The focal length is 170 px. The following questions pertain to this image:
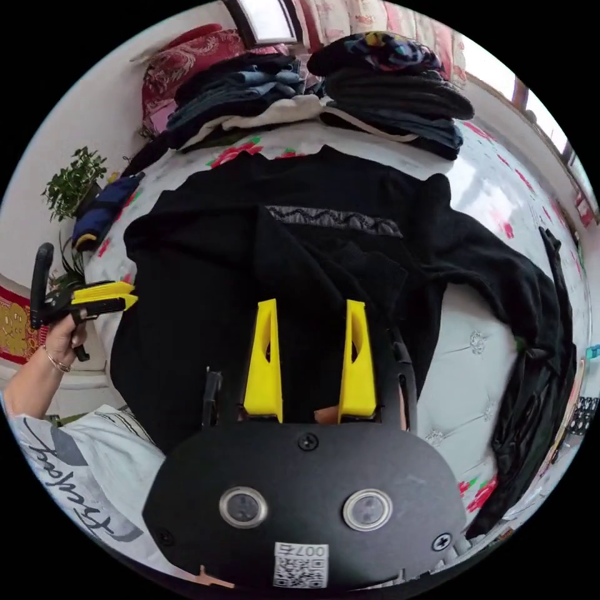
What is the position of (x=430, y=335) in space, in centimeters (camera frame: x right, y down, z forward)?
(15.2, 3.5, 17.2)

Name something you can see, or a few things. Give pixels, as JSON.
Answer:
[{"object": "black long sleeve", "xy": [207, 250]}]

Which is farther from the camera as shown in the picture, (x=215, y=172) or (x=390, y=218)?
(x=215, y=172)

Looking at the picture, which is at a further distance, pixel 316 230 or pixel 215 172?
pixel 215 172

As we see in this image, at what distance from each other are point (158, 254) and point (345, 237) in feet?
1.118

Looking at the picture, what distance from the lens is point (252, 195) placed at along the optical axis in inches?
10.85

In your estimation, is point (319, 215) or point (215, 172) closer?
point (319, 215)

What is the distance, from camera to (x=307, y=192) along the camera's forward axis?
26.0 centimetres

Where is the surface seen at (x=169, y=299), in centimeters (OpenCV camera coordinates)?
(-21.3, -1.2, 23.6)

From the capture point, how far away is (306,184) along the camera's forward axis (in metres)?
0.268

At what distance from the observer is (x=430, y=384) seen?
17.9 cm

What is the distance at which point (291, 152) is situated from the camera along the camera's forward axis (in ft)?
1.067

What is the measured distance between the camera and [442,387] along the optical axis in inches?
6.88

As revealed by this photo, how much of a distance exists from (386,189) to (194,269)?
13.61 inches

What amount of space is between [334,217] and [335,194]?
0.187ft

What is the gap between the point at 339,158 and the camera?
28.2cm

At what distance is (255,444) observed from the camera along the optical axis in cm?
4.3

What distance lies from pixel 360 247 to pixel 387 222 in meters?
0.067
